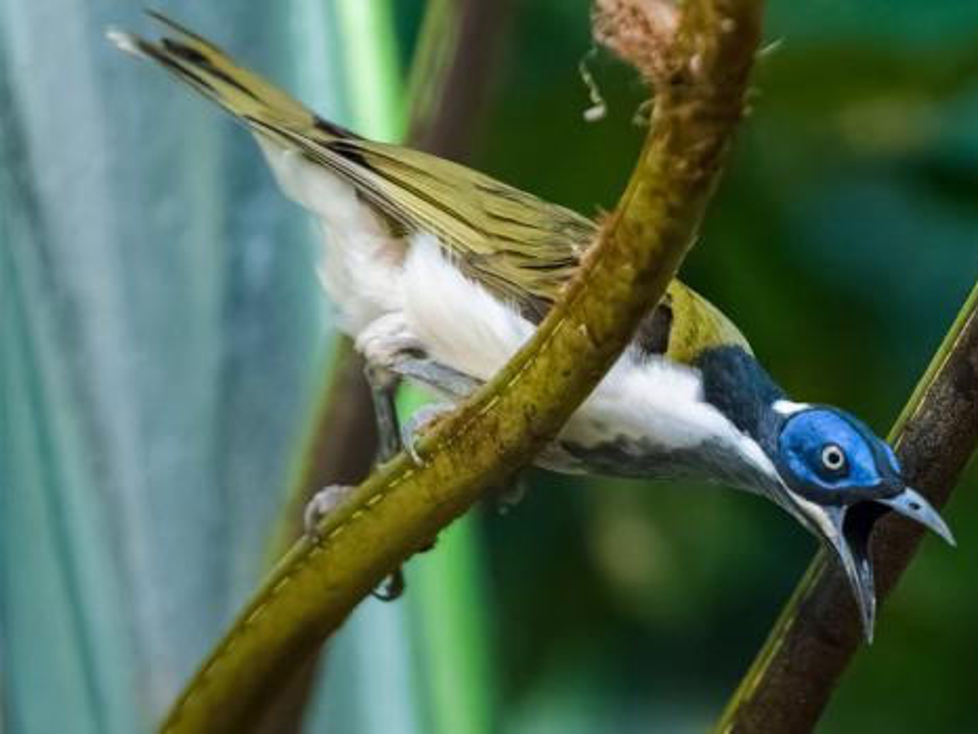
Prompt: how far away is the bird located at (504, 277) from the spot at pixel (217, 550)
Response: roughly 6.7 inches

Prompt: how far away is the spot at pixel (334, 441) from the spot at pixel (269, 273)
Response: roughly 2.9 inches

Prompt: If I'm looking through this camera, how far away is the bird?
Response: roughly 32.9 inches

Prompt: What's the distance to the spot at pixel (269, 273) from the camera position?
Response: roughly 37.7 inches

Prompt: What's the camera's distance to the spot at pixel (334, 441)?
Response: roughly 36.1 inches

